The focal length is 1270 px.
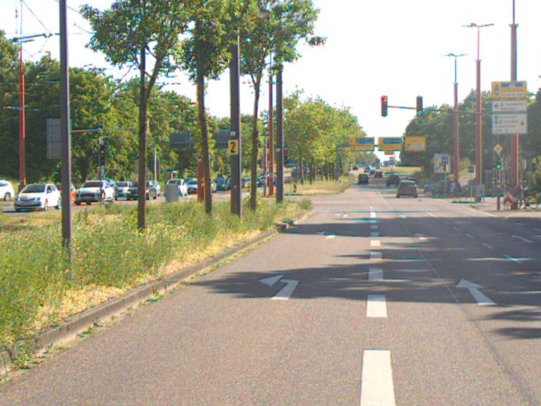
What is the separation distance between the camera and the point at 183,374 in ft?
33.6

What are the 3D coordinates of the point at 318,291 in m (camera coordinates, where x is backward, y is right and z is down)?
(-18.25, 0.69, 1.21)

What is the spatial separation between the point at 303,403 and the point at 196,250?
14.4 m

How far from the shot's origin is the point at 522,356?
11572 millimetres

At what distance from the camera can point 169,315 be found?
14655mm

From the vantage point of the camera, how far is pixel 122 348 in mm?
11751

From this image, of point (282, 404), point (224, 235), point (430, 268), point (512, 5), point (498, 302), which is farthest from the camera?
point (512, 5)

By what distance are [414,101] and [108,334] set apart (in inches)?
2443

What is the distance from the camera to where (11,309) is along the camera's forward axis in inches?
419

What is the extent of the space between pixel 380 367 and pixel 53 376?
2.70 meters

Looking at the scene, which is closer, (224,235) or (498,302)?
(498,302)

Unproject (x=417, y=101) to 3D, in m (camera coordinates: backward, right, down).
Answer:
(-73.11, 8.54, -5.59)

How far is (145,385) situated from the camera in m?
9.71

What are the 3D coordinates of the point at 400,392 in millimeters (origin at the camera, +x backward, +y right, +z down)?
(-9442, 966, 1342)

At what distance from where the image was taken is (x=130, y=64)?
69.6 ft

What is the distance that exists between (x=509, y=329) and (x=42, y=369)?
555 cm

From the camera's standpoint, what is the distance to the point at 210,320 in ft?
46.4

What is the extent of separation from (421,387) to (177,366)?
217 cm

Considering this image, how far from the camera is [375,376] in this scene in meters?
10.3

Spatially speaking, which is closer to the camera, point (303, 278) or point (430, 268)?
point (303, 278)

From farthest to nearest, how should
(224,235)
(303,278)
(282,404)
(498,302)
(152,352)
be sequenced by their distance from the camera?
(224,235)
(303,278)
(498,302)
(152,352)
(282,404)

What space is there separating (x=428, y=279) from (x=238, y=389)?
444 inches
